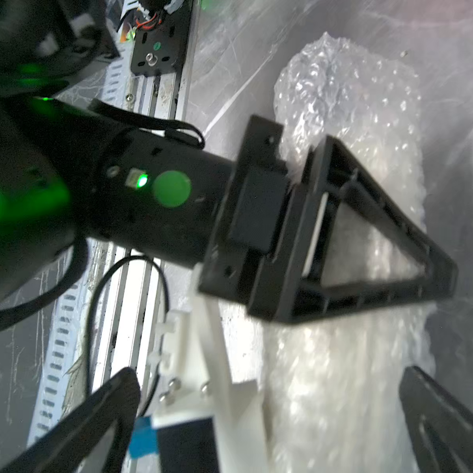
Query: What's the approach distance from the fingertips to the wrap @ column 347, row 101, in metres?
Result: 0.09 m
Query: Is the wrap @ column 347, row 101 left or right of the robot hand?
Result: right
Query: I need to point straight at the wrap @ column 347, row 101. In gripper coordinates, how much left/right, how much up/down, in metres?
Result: right 0.04 m, up 0.08 m
